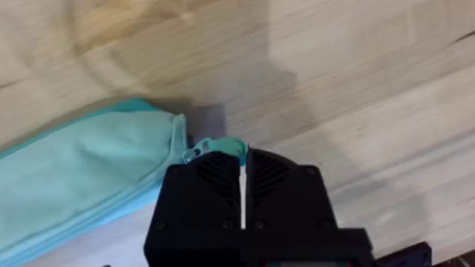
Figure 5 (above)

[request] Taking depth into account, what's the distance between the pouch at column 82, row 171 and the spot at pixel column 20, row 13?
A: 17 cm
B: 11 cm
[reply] B
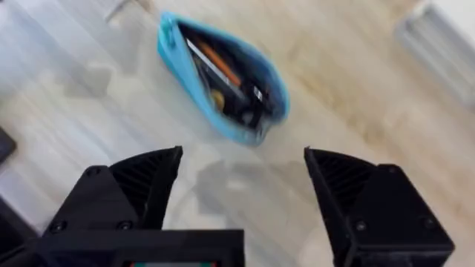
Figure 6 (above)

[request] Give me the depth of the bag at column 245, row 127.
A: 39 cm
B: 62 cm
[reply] A
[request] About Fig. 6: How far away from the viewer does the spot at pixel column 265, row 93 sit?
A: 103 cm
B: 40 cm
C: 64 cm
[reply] B
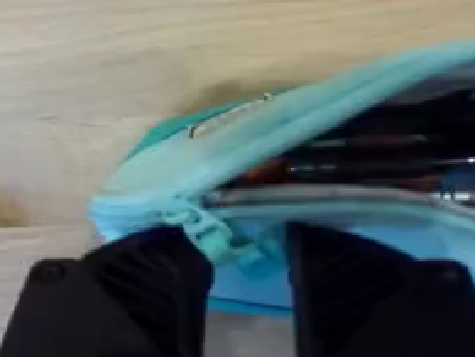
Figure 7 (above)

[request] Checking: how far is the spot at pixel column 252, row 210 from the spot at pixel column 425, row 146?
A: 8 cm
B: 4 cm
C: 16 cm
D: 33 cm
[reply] A
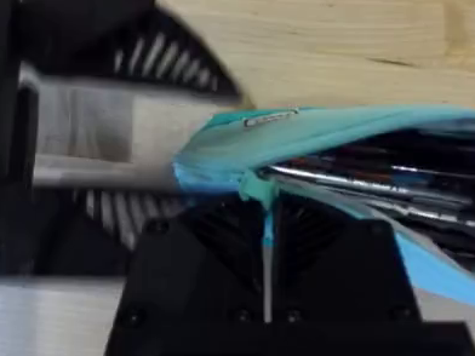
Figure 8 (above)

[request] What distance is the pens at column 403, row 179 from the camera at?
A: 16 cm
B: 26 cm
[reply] B
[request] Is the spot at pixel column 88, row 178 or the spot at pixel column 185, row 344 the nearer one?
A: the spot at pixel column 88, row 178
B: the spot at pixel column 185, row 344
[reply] B
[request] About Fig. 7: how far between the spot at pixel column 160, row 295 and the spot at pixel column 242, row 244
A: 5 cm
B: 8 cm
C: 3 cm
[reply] A
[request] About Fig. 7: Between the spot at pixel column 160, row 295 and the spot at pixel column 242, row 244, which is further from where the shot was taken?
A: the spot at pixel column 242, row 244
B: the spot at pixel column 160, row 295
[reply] A
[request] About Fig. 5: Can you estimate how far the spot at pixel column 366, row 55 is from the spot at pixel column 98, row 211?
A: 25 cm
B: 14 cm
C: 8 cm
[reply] A
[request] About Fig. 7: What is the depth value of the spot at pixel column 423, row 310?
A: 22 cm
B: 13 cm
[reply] B
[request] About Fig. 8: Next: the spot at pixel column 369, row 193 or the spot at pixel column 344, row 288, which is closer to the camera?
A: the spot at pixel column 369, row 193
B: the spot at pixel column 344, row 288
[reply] B
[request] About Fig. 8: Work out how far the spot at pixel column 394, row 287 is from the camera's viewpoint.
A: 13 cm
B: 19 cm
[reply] A
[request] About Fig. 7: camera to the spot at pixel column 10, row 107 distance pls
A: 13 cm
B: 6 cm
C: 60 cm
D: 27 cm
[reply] D
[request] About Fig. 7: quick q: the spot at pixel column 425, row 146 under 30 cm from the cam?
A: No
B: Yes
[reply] B
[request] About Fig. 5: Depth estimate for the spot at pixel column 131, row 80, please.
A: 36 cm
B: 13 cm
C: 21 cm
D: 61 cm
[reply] C
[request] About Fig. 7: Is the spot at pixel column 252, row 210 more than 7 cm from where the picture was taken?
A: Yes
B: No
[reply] A
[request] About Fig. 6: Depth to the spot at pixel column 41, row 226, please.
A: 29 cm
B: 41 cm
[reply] B
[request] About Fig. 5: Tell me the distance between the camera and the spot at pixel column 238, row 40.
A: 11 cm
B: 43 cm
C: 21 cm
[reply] C
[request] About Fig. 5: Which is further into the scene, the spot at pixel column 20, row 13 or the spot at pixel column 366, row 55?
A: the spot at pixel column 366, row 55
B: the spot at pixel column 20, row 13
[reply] A
